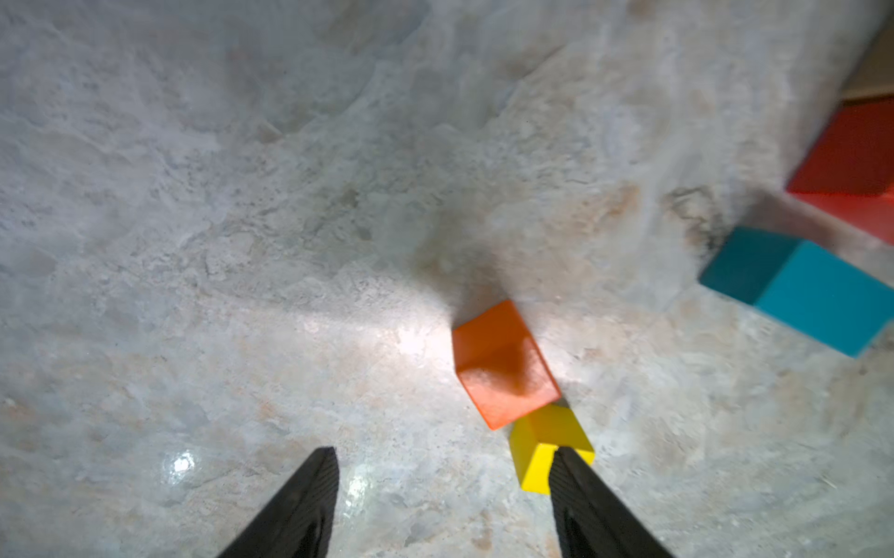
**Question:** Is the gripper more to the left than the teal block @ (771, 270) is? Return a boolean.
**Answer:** true

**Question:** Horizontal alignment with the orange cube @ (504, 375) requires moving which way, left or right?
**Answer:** With the gripper as reference, the orange cube @ (504, 375) sits to the right.

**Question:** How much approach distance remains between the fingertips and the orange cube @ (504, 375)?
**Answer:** The axial distance from the jaws to the orange cube @ (504, 375) is 0.9 inches.

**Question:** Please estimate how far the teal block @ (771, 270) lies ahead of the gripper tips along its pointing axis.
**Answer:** The fingertips would draw level with the teal block @ (771, 270) after a forward move of 1.4 inches.

